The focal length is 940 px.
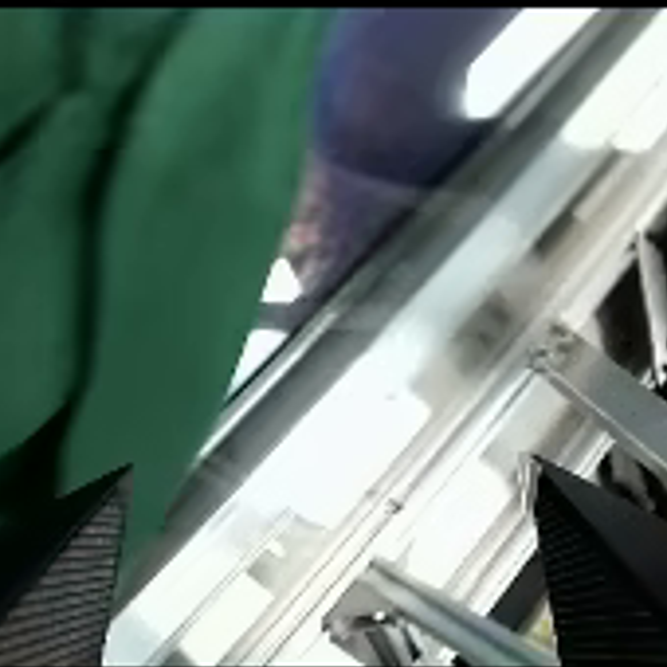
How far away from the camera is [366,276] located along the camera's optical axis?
0.49 metres

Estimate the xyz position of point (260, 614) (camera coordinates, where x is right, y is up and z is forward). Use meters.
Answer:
(-0.039, -0.150, 0.499)

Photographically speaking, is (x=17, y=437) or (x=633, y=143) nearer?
(x=17, y=437)

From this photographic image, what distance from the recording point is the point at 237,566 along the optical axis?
1.514 ft

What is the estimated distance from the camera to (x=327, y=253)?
466mm

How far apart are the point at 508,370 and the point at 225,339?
209mm

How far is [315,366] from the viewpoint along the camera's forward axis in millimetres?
479

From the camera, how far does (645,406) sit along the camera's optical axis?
526mm

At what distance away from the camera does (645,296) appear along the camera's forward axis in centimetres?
65.4

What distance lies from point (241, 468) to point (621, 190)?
33.6 centimetres

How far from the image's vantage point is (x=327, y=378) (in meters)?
0.48

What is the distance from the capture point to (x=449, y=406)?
0.56 m

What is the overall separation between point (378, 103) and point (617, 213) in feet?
0.78

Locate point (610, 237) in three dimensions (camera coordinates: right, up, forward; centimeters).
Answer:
(17.9, 6.2, 61.5)

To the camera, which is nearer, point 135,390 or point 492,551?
point 135,390

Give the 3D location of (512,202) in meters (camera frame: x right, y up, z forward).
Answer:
(0.102, 0.075, 0.540)

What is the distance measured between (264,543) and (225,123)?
8.17 inches

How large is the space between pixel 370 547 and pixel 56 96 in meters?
0.30

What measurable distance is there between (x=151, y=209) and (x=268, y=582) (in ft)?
0.70

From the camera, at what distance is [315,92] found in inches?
16.90
